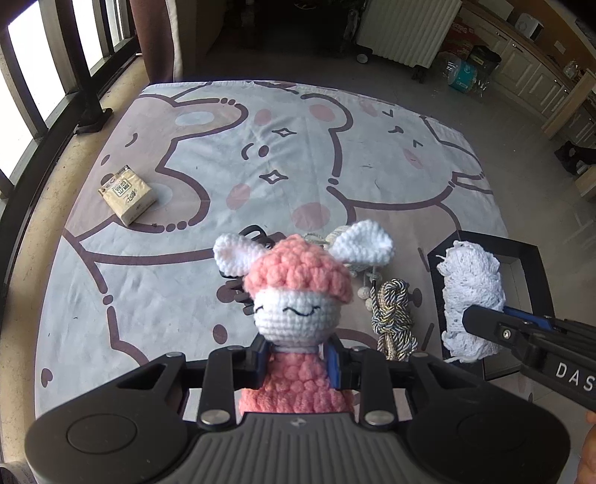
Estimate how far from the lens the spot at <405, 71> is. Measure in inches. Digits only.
37.9
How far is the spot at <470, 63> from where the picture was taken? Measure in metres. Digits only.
0.984
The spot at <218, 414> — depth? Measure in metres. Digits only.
0.060
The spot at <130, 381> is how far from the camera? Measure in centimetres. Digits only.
7.3
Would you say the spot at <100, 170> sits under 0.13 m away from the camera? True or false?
false
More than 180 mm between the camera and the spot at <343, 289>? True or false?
false
